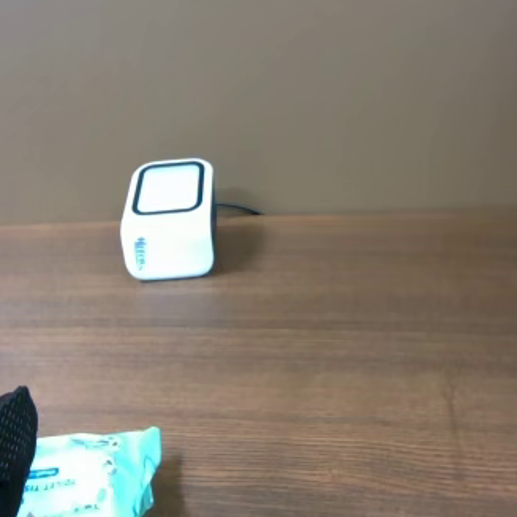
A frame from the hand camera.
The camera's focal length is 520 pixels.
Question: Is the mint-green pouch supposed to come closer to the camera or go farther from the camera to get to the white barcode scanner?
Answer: Farther

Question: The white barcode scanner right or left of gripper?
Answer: Left

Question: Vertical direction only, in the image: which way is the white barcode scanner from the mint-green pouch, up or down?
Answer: Up

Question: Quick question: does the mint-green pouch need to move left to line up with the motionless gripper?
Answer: No

